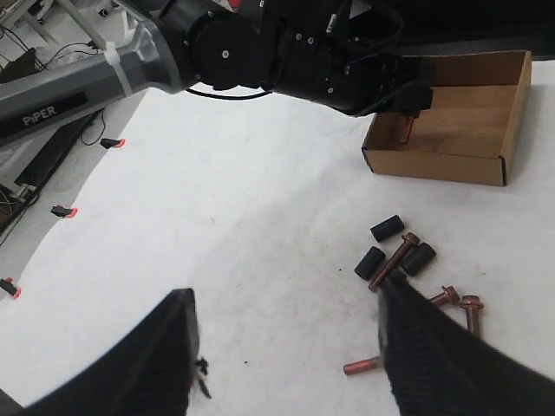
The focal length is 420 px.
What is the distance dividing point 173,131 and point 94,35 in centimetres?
186.5

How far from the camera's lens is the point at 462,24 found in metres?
0.618

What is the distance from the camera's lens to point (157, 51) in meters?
0.326

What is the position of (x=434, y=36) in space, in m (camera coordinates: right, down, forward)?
(0.230, -0.229, 0.641)

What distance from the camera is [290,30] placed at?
349mm

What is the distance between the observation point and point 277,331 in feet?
1.500

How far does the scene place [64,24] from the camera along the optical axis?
111.96 inches

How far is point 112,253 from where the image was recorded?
64.1cm

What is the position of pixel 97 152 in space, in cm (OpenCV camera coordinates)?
(-92.7, -18.3, 213.5)

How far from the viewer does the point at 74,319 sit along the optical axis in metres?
0.596

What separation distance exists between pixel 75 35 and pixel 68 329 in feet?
8.296

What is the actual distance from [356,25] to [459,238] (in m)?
0.391

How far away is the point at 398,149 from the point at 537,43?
236 millimetres

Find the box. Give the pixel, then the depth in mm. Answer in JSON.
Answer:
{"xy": [468, 139], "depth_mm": 488}

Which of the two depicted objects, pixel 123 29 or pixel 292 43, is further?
pixel 123 29

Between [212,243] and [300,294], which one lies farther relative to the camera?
[212,243]

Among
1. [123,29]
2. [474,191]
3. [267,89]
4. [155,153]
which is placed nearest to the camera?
[267,89]

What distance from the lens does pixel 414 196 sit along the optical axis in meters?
0.482
